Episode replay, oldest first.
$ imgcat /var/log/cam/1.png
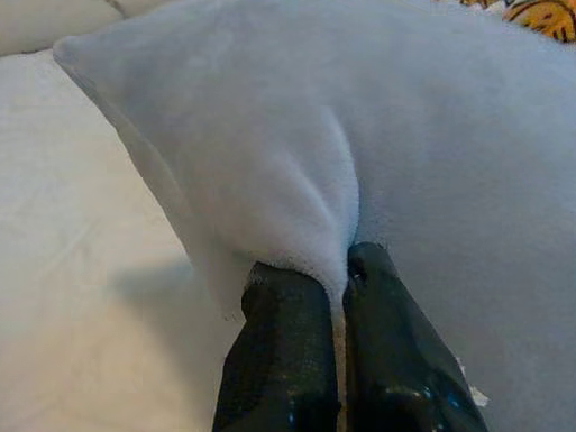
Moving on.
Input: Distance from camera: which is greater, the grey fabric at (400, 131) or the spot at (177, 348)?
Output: The spot at (177, 348)
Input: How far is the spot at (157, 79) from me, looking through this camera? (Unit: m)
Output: 0.177 meters
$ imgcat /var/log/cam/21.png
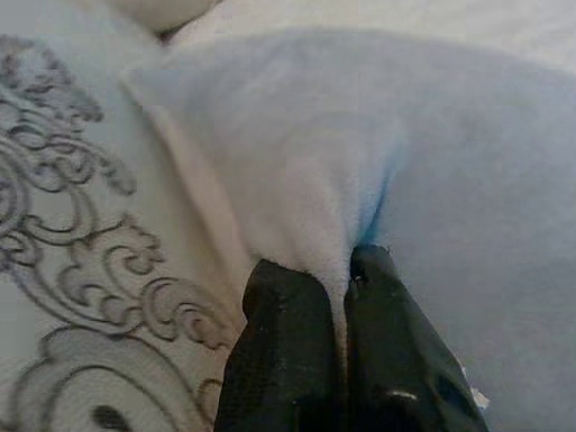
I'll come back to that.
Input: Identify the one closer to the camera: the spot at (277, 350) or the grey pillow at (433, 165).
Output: The spot at (277, 350)
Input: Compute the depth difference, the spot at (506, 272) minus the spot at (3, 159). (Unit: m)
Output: -0.049 meters
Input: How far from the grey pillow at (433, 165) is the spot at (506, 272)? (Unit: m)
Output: 0.039 meters
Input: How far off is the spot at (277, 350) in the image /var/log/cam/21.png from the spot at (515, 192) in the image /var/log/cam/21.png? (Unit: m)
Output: 0.089 meters
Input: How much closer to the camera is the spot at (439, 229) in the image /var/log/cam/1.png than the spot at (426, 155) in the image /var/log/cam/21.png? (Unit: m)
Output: 0.024 meters
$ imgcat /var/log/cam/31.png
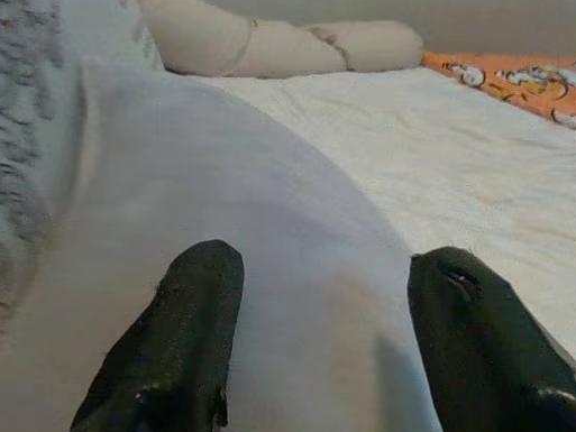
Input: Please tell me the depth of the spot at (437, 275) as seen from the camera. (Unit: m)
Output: 0.087 meters
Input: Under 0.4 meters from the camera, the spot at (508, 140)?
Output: No
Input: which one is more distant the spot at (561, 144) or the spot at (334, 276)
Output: The spot at (561, 144)
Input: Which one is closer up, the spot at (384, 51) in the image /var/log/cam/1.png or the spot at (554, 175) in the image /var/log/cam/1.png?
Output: The spot at (554, 175) in the image /var/log/cam/1.png
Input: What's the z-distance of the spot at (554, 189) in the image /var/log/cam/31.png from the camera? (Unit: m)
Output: 0.646 meters
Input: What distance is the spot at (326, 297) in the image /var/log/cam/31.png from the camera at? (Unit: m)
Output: 0.131 meters
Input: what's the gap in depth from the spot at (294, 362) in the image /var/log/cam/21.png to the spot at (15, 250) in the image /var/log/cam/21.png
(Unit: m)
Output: 0.066 meters
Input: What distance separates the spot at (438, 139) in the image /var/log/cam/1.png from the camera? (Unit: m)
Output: 0.117 meters
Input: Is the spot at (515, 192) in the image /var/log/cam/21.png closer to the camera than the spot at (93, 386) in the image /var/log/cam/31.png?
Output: No
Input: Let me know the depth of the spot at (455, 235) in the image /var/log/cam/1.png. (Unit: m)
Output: 0.109 meters
